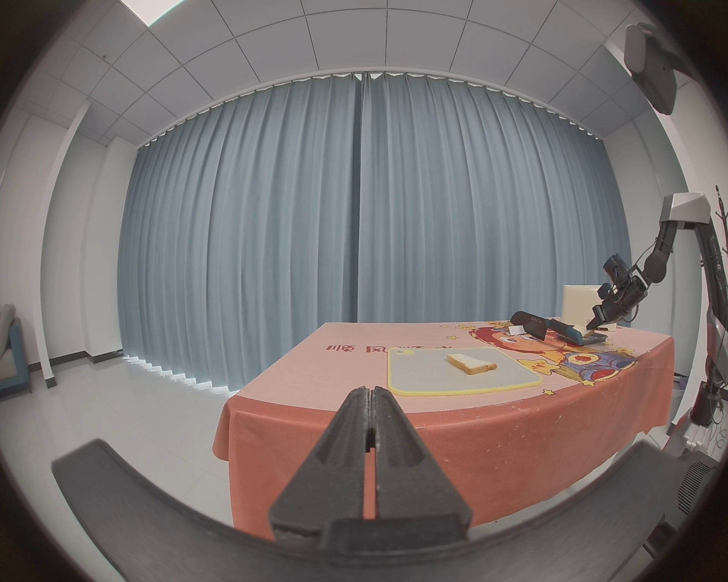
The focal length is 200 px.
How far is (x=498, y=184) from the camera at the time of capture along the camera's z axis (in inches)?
46.38

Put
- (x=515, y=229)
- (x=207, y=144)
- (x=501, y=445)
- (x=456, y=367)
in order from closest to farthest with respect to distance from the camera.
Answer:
(x=501, y=445) < (x=456, y=367) < (x=515, y=229) < (x=207, y=144)

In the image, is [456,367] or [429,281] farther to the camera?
[429,281]

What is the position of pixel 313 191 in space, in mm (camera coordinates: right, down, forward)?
(-344, -687, 1268)

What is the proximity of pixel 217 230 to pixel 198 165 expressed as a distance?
2.680ft

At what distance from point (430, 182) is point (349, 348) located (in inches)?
50.31

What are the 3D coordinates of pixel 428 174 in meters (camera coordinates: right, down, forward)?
(0.461, -0.817, 1.224)

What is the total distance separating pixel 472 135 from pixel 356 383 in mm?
1866

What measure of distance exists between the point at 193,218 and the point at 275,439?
78.02 inches

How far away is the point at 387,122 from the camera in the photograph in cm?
121.0

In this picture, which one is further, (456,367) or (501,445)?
(456,367)

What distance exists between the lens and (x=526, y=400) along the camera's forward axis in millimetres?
192

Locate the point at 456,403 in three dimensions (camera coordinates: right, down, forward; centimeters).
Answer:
(12.0, 14.6, 21.6)

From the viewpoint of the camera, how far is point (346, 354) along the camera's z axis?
1.381ft

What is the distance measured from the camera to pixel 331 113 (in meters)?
1.256

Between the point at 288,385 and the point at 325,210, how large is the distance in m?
1.219

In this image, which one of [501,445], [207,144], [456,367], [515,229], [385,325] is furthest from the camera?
[207,144]

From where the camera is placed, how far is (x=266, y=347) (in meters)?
1.340

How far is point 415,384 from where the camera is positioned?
0.274m

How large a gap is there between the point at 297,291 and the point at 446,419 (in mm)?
1257

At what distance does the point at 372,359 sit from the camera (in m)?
0.389

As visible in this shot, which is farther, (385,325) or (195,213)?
(195,213)

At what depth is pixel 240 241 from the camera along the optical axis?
131.9cm
